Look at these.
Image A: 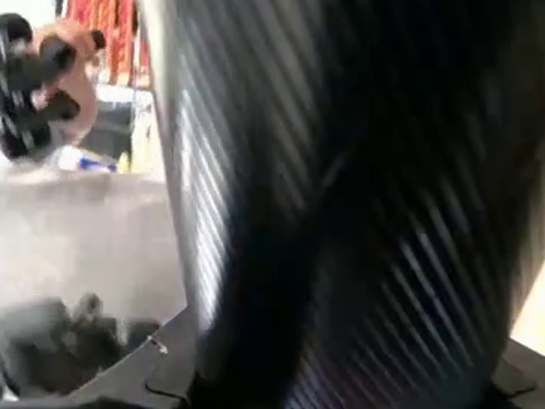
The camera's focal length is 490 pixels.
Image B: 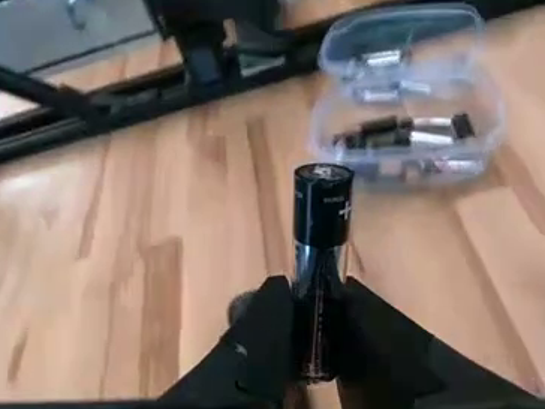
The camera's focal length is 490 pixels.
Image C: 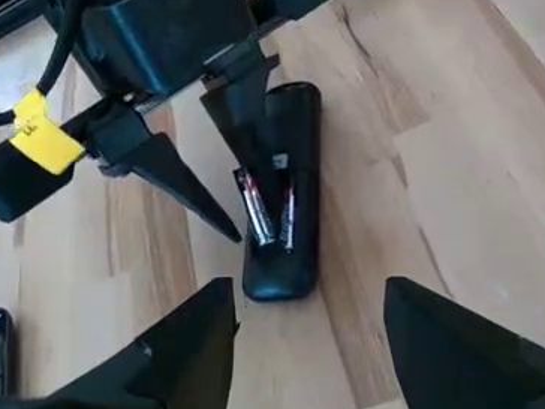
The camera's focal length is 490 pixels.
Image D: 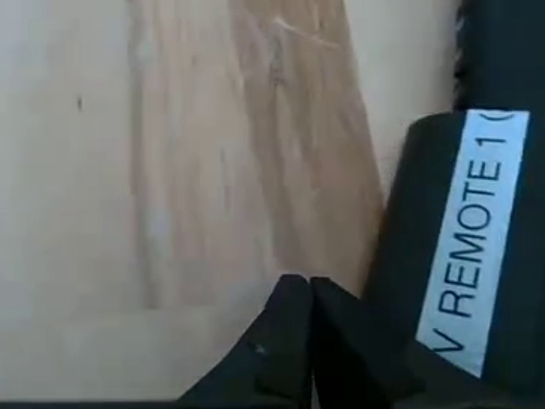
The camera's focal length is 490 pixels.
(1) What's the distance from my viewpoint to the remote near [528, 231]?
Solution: Roughly 8.7cm.
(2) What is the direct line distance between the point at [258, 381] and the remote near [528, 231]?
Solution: Roughly 5.7cm.
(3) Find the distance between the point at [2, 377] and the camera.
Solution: Roughly 9.4cm.
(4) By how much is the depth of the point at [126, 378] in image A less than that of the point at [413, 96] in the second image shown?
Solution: 39.5cm.
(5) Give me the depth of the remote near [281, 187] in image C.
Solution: Roughly 26.5cm.
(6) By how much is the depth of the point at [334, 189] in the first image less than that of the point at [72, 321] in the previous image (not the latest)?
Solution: 25.2cm.
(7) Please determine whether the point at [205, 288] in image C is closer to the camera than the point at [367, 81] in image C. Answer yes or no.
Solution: Yes.
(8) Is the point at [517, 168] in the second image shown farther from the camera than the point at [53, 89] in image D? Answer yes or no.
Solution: Yes.
